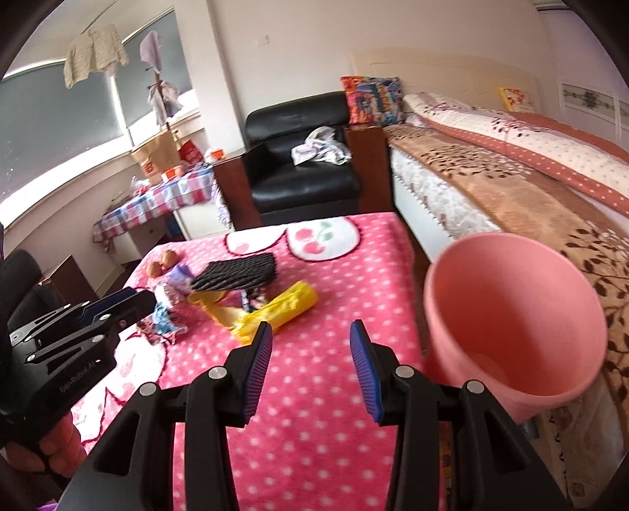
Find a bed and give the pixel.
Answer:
[511,165]

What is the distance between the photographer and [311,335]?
0.236 m

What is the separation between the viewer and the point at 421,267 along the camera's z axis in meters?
0.917

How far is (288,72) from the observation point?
1.340 meters

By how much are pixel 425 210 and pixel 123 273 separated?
7.249 feet

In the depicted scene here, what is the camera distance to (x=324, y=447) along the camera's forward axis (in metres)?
0.140

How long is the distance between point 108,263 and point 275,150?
164.5 centimetres

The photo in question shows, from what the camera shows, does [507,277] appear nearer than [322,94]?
Yes

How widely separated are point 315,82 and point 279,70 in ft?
0.947

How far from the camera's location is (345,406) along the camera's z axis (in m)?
0.167

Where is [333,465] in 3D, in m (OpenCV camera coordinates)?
(0.015, 0.139, 0.127)

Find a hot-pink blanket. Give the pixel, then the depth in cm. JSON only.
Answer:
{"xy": [315, 393], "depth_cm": 18.2}

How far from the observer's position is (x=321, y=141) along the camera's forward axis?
4.095 ft

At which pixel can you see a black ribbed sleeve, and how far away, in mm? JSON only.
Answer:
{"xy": [236, 275], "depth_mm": 256}

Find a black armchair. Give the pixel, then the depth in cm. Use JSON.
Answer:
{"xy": [303, 165], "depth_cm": 127.4}

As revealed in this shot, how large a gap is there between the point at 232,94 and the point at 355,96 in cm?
92.2

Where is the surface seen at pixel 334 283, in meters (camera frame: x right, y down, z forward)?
(0.026, 0.020, 0.289)

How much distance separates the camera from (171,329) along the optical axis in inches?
10.10

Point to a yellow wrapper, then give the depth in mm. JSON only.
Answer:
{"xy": [275, 311], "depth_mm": 240}

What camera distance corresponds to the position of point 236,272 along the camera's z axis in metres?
0.270

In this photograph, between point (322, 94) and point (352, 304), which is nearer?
point (352, 304)

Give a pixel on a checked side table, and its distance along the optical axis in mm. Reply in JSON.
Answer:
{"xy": [157, 201], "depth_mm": 1261}

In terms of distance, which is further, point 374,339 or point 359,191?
point 359,191
